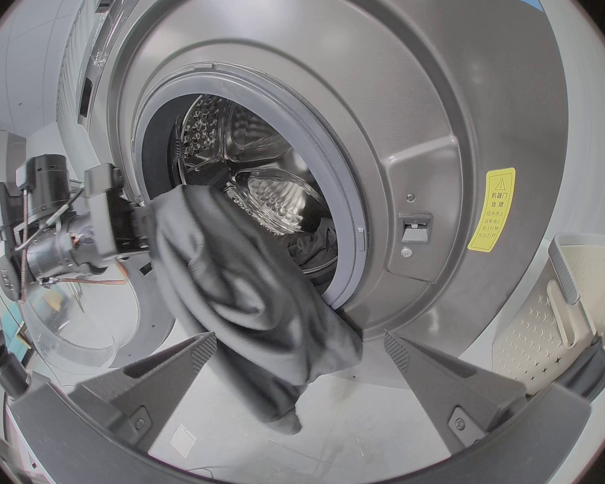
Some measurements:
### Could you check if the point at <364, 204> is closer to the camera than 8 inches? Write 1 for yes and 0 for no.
1

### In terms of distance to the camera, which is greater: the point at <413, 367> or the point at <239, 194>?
The point at <239, 194> is deeper.

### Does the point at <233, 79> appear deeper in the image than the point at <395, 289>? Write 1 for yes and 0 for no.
0

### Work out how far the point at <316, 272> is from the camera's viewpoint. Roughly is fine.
The point at <316, 272> sits about 11 inches away.

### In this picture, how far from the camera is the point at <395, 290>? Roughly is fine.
Close to 6 inches.

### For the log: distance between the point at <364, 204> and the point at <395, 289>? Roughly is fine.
approx 4 inches

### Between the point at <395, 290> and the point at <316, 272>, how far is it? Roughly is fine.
About 6 inches, straight-line.

